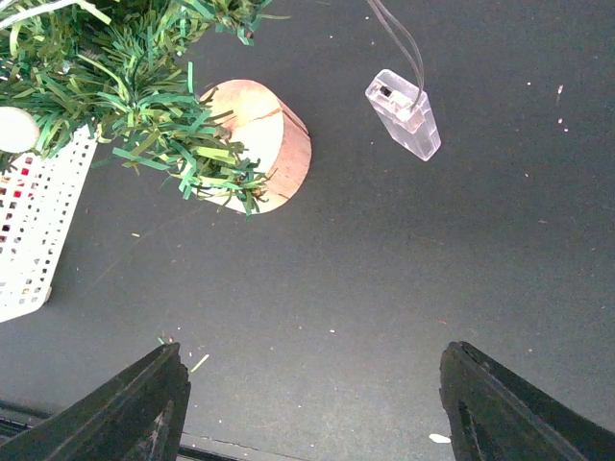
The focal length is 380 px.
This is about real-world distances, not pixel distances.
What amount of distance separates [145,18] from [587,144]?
24.9 centimetres

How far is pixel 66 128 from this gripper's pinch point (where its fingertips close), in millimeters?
145

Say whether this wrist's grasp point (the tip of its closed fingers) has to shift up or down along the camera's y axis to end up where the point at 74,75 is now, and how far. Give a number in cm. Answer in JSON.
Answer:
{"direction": "up", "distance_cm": 9.6}

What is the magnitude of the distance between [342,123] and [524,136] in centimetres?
12.7

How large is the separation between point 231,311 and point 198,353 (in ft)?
0.158

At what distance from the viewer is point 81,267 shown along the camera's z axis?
39.3 centimetres

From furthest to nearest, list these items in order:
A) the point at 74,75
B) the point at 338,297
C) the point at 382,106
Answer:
the point at 338,297
the point at 382,106
the point at 74,75

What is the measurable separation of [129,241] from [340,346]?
0.234m

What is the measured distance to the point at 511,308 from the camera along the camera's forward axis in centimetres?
23.0

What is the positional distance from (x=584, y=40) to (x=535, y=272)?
150 millimetres

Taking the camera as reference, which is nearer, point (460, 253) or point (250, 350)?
point (460, 253)

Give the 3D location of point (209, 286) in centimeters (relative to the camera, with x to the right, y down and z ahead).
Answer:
(-8.0, 4.7, 32.3)

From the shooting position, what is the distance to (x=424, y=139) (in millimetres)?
232

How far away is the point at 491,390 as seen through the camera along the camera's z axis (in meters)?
0.069

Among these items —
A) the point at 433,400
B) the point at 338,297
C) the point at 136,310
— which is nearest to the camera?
the point at 433,400

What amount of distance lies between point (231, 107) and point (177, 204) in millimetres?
118

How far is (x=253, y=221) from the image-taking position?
315 mm

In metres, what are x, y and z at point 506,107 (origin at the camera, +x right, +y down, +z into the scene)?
(0.135, -0.083, 0.248)

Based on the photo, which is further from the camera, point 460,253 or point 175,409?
point 460,253

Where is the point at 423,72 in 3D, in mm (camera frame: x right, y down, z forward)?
(88, -117, 275)

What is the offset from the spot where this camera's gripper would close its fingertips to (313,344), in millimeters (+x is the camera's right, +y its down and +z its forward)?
(5, 50, 182)

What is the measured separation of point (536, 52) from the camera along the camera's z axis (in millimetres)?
246

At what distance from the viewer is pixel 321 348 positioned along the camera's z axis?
275 mm

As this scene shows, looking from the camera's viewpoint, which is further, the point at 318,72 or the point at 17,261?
the point at 17,261

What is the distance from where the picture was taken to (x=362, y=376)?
0.260 metres

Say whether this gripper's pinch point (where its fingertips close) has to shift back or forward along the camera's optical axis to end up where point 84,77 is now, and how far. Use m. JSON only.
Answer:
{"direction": "forward", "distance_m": 0.054}

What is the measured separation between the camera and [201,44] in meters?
0.370
